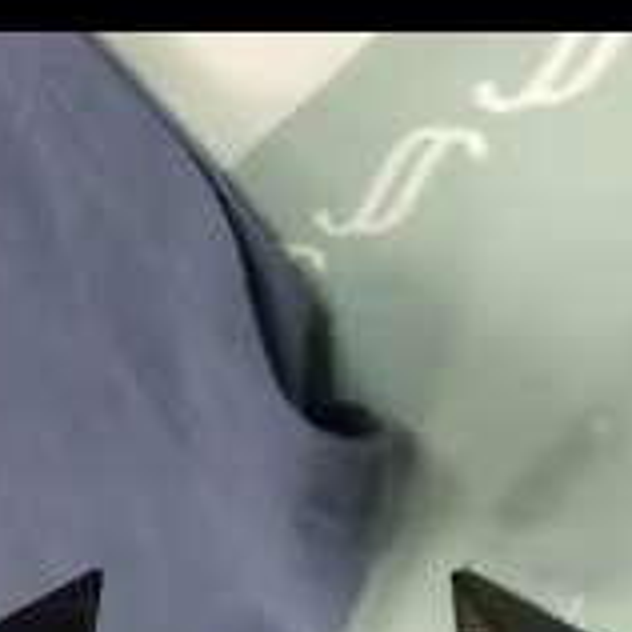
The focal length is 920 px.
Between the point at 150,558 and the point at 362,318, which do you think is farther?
the point at 150,558

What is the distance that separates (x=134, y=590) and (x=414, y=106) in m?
0.154

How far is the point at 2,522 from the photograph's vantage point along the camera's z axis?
0.263 metres

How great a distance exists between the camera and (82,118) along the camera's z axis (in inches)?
7.39

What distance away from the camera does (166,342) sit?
0.656ft

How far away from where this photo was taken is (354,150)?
0.528 ft

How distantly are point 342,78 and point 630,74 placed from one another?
4.6 cm

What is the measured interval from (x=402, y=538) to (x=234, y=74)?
97 mm

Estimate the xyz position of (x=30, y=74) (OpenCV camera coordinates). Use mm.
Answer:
(-58, -49, 191)

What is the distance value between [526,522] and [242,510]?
0.067 m

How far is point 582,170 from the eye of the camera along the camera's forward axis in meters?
0.143

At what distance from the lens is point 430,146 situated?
15.4 centimetres

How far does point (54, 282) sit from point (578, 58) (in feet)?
0.410

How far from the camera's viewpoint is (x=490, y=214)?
0.153 metres

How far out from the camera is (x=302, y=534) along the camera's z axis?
199mm

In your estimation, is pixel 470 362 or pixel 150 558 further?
pixel 150 558

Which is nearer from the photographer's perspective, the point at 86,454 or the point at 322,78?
the point at 322,78

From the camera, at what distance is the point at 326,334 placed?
17.9 centimetres

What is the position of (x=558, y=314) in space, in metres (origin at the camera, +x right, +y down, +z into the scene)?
(0.039, 0.000, 0.153)

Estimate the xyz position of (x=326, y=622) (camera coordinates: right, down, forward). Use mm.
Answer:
(2, 71, 207)
